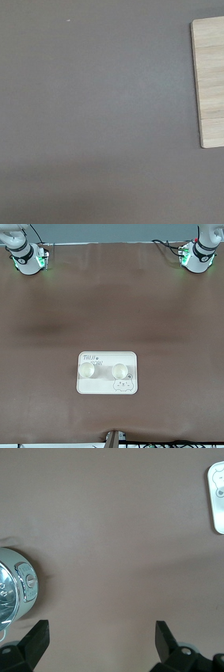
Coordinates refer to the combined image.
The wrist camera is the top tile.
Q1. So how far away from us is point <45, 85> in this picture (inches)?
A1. 23.6 inches.

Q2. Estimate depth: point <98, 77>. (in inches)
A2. 23.5 inches.

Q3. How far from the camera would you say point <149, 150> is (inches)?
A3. 23.2 inches.

